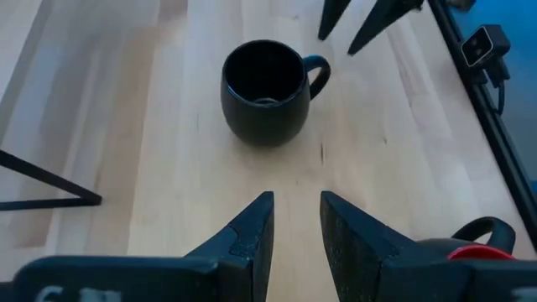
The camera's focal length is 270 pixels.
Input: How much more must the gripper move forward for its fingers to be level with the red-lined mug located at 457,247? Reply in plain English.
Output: The approach depth from the fingertips to the red-lined mug located at 457,247 is about 3.2in.
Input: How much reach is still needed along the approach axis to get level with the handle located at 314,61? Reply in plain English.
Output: Along the gripper's pointing direction, the handle located at 314,61 lies ahead of the fingertips by 8.6in.
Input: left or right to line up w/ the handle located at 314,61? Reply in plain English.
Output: In this image, the handle located at 314,61 sits on the gripper's right.
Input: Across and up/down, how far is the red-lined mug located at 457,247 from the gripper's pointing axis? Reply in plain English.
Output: The alignment correction needed for the red-lined mug located at 457,247 in gripper coordinates is 5.5in right and 3.5in down.
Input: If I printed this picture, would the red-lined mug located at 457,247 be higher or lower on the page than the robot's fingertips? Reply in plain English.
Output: In the picture, the red-lined mug located at 457,247 appears lower than the robot's fingertips.
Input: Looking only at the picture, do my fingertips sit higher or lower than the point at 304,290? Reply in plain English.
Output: The fingertips are higher in the picture.
